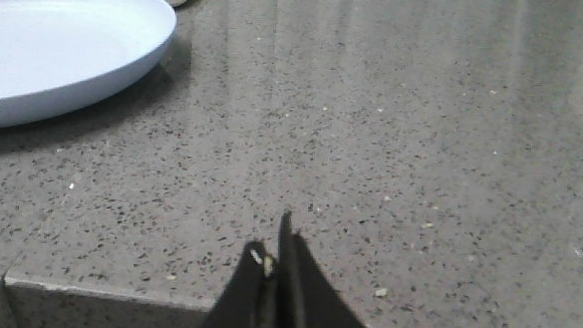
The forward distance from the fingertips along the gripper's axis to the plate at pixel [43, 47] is 26.9 centimetres.
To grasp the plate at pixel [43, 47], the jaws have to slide left.
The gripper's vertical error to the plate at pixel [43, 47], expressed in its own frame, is 0.7 centimetres up.
